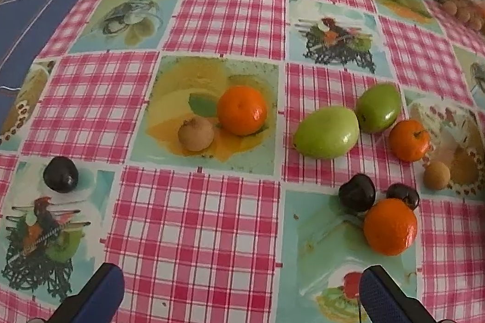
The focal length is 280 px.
Identify the smaller object in real life: the smaller orange at pixel column 240, row 108 or the small brown fruit at pixel column 197, row 131.
=> The small brown fruit
Express, in the camera's frame, the shift needed to bring the smaller orange at pixel column 240, row 108 to the location of the small brown fruit at pixel column 197, row 131: left/right, up/down, forward/back. A rough figure will do.
=> Left by 31 millimetres, down by 16 millimetres, forward by 1 millimetre
